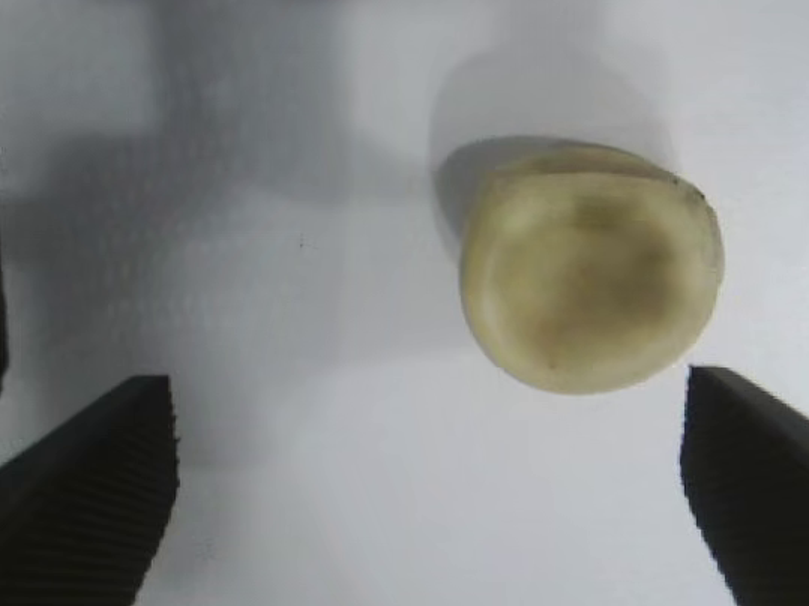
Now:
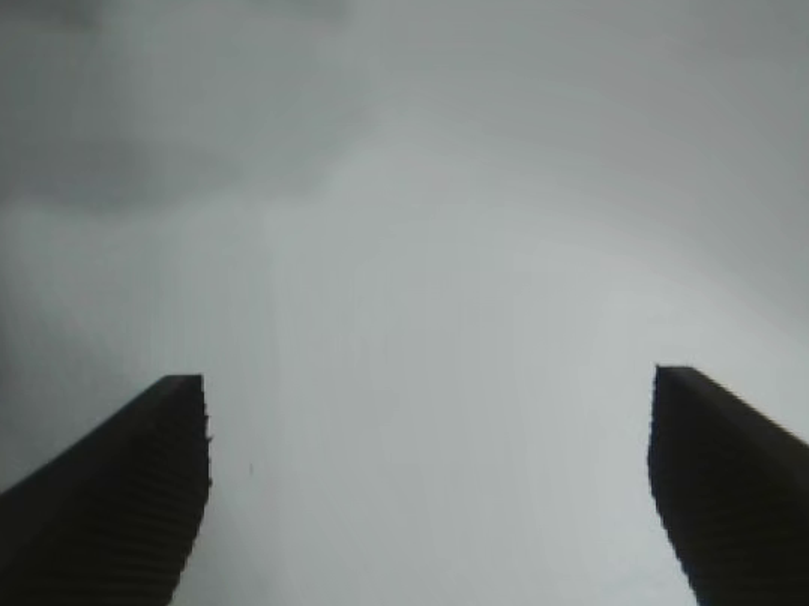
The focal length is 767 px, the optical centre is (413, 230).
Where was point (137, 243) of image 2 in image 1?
out of view
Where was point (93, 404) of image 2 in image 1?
[88, 83]
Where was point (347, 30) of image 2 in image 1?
out of view
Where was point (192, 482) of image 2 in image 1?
on the gripper
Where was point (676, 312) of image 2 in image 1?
out of view
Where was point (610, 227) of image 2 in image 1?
out of view
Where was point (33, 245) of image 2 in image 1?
out of view
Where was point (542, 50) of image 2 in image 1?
out of view
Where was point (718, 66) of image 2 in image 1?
out of view
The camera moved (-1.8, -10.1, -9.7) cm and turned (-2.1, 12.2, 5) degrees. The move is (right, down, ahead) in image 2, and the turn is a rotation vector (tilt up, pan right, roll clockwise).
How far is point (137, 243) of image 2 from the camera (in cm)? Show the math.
Match in image 1: out of view, so can't triangulate
Estimated depth ≈ 27.4 cm
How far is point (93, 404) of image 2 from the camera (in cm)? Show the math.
Match in image 1: (88, 83)
Lens distortion: small
With the camera's turn undone = (88, 83) rotated by (2.1, -12.2, -5) degrees = (-146, 73)
Shift in y = 73 - 404 = -331 px
Pixels from centre = 73 - 230 = -157 px
Depth = (focal length × move down - pixels from centre × move ahead) / shift = (767 × (-10.1) - (-157) × (-9.7)) / (-331) = (-7746.7 - 1522.9) / (-331) = -9269.6 / (-331) = 28.0 cm
